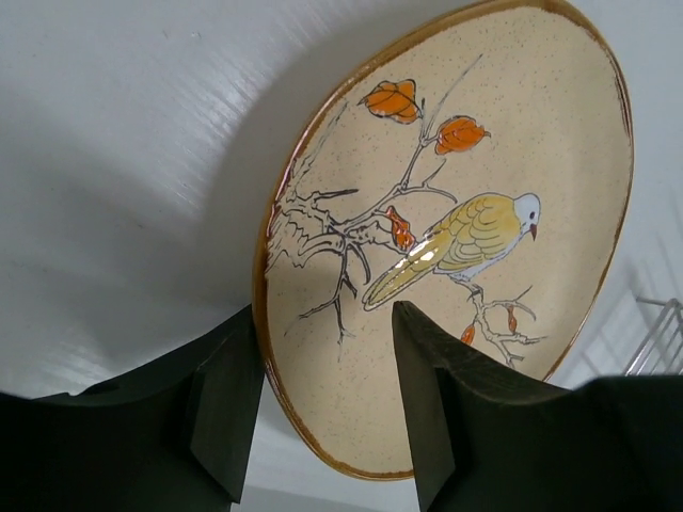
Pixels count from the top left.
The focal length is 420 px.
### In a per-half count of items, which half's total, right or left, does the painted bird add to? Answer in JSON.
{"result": "right"}

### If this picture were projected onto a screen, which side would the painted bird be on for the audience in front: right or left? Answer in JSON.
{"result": "right"}

